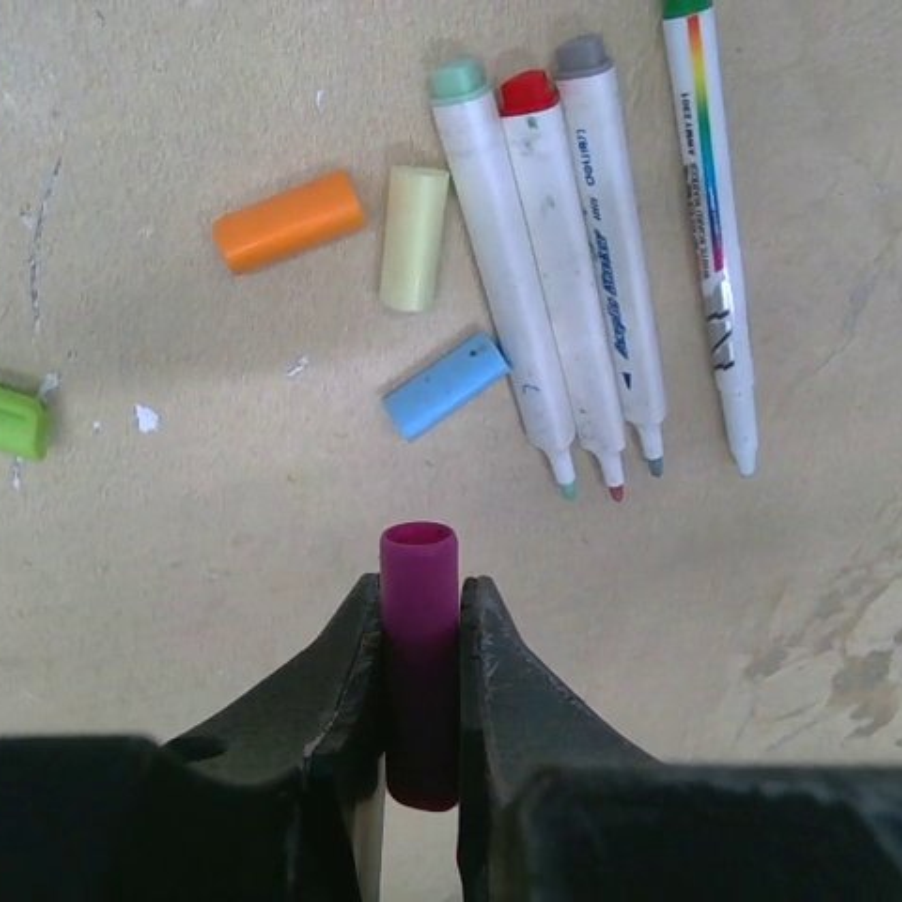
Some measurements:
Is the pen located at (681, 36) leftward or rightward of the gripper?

Right

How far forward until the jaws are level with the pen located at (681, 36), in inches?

About 3.9 inches

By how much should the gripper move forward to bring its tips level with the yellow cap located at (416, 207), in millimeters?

About 73 millimeters

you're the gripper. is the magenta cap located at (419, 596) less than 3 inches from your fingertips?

Yep

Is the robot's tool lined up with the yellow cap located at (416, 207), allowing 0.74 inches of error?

Nope

